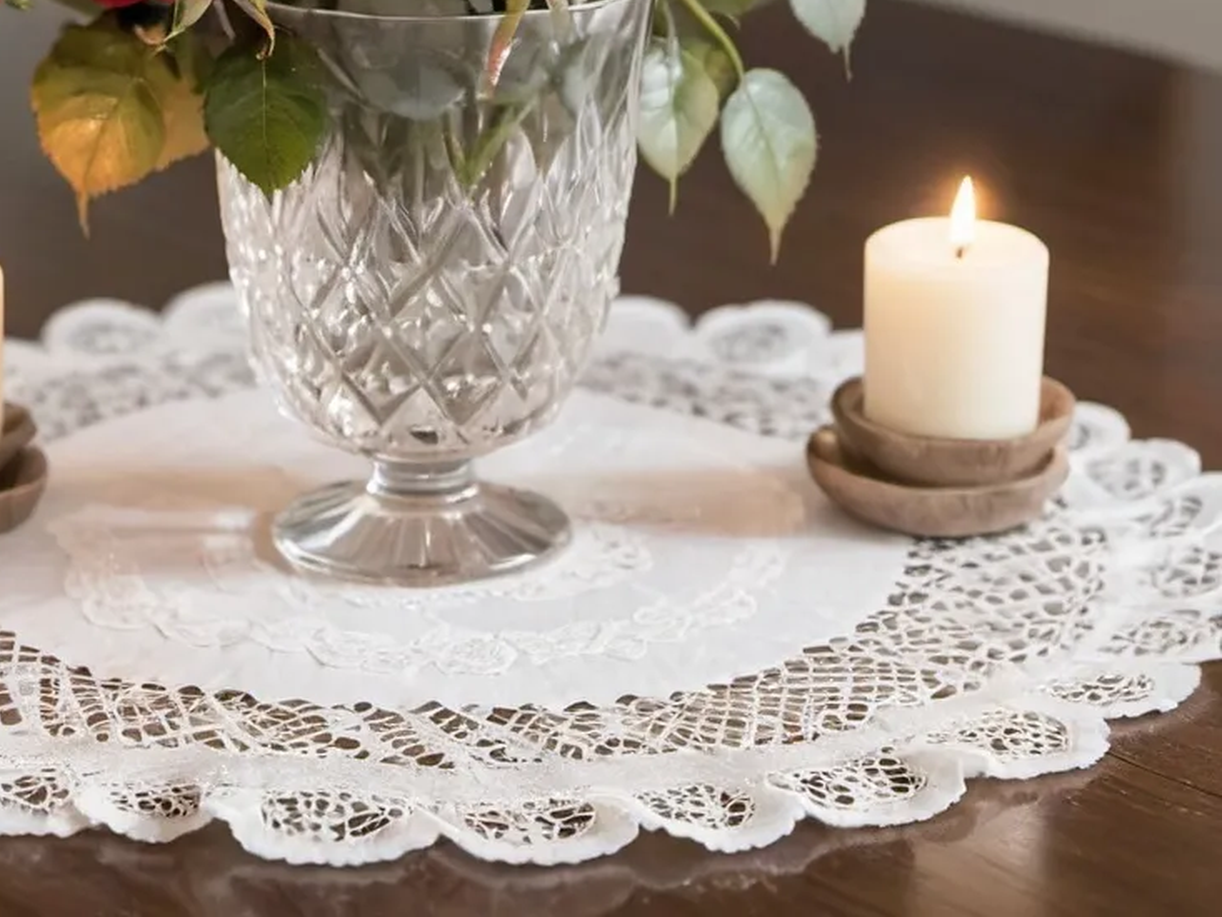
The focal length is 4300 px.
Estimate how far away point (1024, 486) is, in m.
1.483
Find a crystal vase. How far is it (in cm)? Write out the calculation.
Location: (439, 272)
Edges: (372, 579), (495, 15)
Apparent size = sqrt((495 - 372)^2 + (579 - 15)^2) = 577 px
True size ≈ 19.3 cm
Distance = focal length * true size / apparent size = 4300 * 19.3 / 577 = 143.8 cm
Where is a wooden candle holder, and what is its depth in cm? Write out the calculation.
Location: (941, 471)
Edges: (807, 467), (1067, 471)
Apparent size = sqrt((1067 - 807)^2 + (471 - 467)^2) = 260 px
True size ≈ 9.0 cm
Distance = focal length * true size / apparent size = 4300 * 9.0 / 260 = 148.8 cm
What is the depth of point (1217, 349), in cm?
165.0
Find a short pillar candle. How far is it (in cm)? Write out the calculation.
Location: (956, 327)
Edges: (956, 435), (966, 180)
Apparent size = sqrt((966 - 956)^2 + (435 - 180)^2) = 255 px
True size ≈ 8.8 cm
Distance = focal length * true size / apparent size = 4300 * 8.8 / 255 = 148.4 cm
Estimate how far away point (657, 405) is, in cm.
162.3
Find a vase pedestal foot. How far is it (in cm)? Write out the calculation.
Location: (420, 529)
Edges: (274, 532), (567, 524)
Apparent size = sqrt((567 - 274)^2 + (532 - 524)^2) = 293 px
True size ≈ 10.2 cm
Distance = focal length * true size / apparent size = 4300 * 10.2 / 293 = 149.7 cm
